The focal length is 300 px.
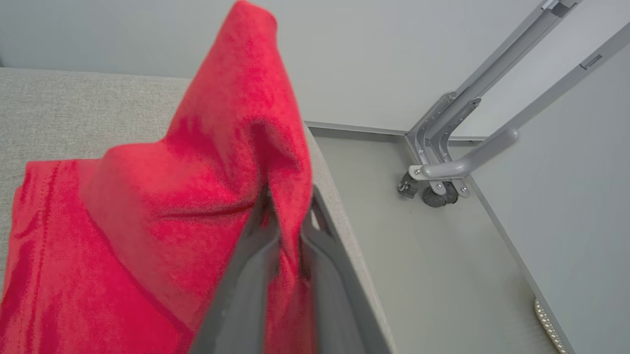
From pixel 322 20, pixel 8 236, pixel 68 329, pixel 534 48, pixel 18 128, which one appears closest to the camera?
pixel 68 329

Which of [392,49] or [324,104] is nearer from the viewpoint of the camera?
[392,49]

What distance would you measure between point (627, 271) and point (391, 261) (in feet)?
1.240

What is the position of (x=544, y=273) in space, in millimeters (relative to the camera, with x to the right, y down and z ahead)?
(438, 185, 596)

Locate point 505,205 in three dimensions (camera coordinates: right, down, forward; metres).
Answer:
(0.408, 0.061, 0.671)

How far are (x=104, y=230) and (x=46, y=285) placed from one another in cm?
3.7

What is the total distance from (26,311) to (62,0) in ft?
1.568

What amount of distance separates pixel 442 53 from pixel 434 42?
0.047 m

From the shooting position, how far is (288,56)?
0.586 metres

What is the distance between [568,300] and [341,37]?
25.23 inches

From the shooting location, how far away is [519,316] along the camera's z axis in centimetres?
70.6

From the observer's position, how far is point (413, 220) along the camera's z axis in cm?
74.8

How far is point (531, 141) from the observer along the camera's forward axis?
2.076 feet

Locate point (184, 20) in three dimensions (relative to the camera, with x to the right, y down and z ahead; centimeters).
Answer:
(-21.5, -25.8, 47.6)

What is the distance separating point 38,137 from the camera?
0.671 feet

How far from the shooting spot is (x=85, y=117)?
231mm

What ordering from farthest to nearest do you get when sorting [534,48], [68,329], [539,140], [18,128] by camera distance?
[534,48] > [539,140] > [18,128] > [68,329]

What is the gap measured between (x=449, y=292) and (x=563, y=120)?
40.5 cm

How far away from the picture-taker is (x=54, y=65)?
0.470m

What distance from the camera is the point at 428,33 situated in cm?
63.1

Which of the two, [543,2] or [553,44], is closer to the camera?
[543,2]

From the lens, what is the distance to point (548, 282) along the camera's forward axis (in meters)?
0.589

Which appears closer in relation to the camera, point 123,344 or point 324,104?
point 123,344
